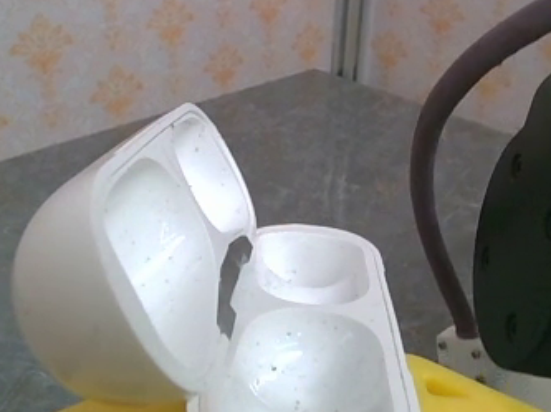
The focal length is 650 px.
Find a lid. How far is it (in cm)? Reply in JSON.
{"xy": [105, 311], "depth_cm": 4.9}
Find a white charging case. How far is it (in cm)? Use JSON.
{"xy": [303, 409], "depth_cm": 6.1}
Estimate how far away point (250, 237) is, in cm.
9.3
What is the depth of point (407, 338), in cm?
39.9
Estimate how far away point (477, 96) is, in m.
0.784
